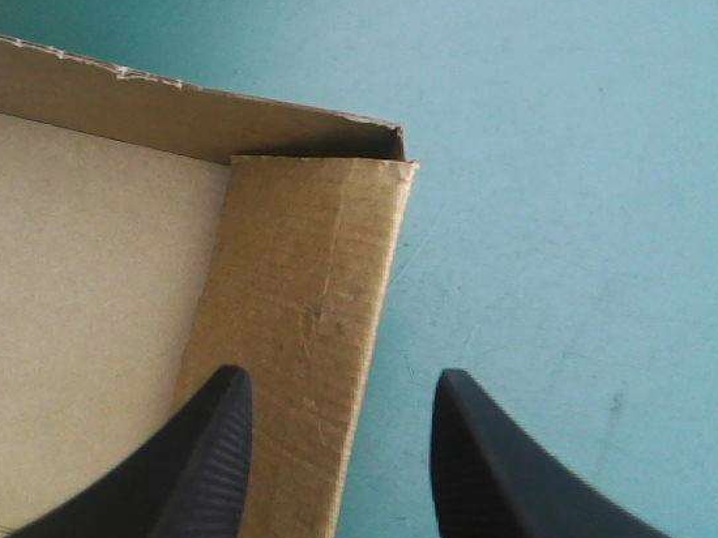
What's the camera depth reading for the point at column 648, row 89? I'd say 305 millimeters.
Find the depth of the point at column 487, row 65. That's 297 millimeters.
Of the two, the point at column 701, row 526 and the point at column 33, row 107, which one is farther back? The point at column 701, row 526 is more distant.
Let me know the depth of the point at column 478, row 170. Its depth is about 296 millimeters.
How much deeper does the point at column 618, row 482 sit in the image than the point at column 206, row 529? That's about 213 millimeters.
